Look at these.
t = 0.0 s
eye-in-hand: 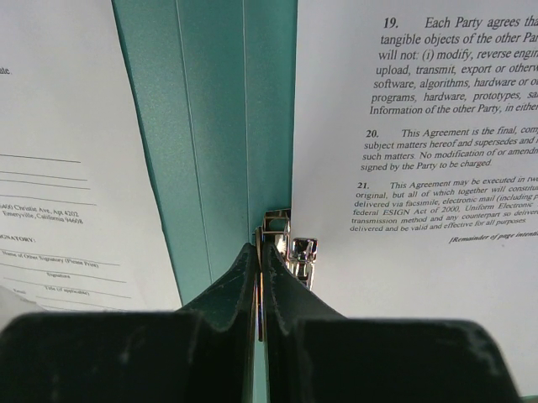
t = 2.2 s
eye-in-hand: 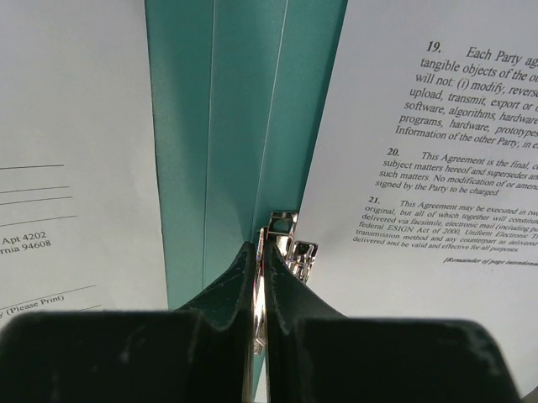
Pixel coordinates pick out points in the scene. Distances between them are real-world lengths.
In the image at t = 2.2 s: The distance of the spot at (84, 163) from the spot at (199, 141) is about 4.4 centimetres.
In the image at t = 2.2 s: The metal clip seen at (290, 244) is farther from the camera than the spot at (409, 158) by 2.6 centimetres.
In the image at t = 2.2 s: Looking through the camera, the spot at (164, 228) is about 14.2 centimetres away.
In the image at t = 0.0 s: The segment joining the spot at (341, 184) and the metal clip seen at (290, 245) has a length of 3.4 centimetres.
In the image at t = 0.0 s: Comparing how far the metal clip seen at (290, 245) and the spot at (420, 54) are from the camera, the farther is the metal clip seen at (290, 245).
